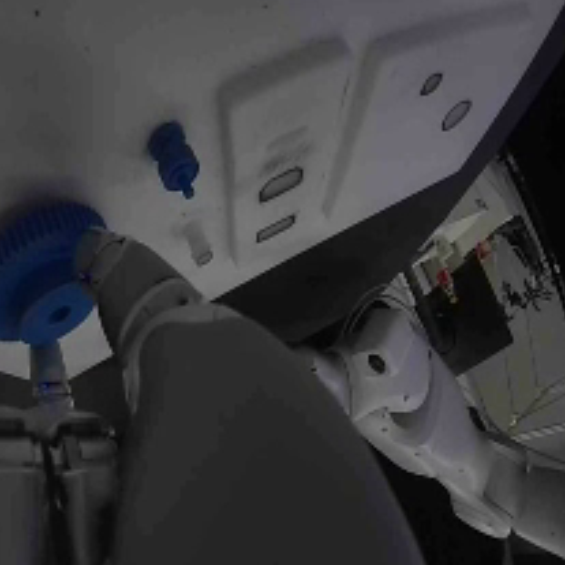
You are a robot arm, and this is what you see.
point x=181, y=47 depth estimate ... 0.102 metres.
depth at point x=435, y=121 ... 0.214 metres.
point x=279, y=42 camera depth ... 0.122 metres.
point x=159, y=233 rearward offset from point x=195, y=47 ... 0.065 metres.
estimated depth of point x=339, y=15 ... 0.126 metres.
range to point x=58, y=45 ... 0.076 metres.
